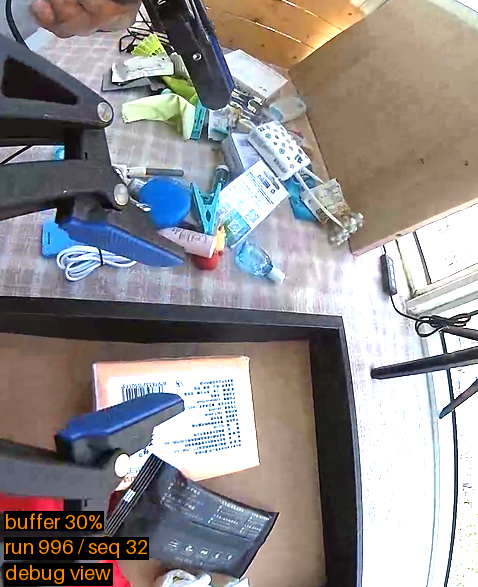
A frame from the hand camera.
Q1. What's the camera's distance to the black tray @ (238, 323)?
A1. Estimated at 9.0 inches.

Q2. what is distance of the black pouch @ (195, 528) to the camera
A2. Looks like 6.2 inches.

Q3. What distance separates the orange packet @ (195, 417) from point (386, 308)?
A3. Looks like 12.9 inches.

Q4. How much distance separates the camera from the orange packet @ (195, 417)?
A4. The camera is 7.3 inches from the orange packet @ (195, 417).

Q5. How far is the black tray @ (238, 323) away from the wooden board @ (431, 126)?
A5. The distance is about 15.1 inches.

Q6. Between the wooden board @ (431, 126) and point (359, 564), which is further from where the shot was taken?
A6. The wooden board @ (431, 126) is further away.

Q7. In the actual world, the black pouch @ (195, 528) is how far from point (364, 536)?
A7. approx 9.5 inches

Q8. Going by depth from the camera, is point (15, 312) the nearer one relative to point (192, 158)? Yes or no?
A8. Yes

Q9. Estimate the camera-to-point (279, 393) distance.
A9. The depth is 10.7 inches.

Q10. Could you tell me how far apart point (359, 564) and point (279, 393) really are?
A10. About 8.1 inches.

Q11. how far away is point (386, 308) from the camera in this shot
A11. Roughly 15.5 inches from the viewpoint.

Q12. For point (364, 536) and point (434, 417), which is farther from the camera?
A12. Point (434, 417).

